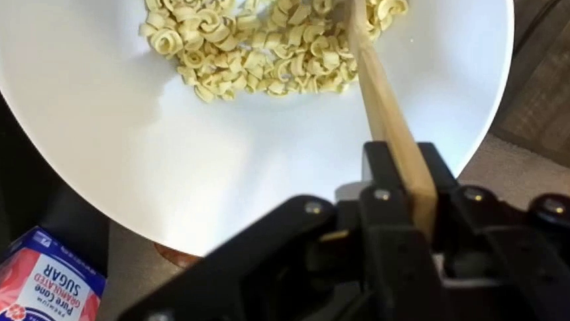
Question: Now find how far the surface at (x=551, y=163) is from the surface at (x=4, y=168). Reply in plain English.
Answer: It's about 4.8 feet.

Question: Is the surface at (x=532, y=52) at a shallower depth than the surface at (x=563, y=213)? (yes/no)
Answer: no

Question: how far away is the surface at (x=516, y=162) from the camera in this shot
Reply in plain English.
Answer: 4.7 feet or so.

